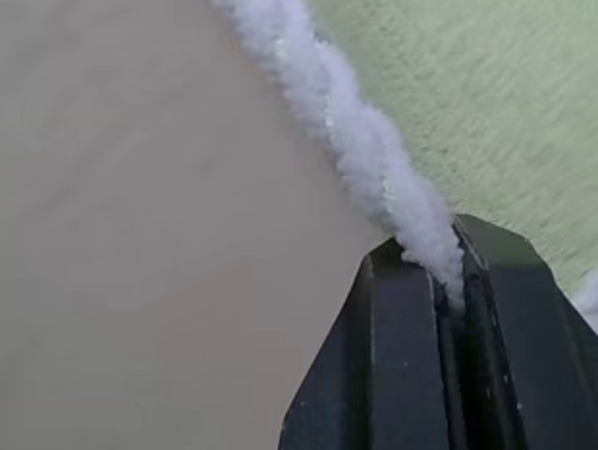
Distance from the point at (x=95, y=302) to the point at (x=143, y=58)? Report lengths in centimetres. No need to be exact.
6 cm
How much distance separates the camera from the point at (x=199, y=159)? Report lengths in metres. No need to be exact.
0.19 m
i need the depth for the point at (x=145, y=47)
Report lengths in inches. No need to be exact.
8 in
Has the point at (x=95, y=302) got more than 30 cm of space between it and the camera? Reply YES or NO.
NO
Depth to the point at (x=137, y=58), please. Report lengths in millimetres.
195 mm
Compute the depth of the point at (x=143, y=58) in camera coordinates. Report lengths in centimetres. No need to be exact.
19 cm
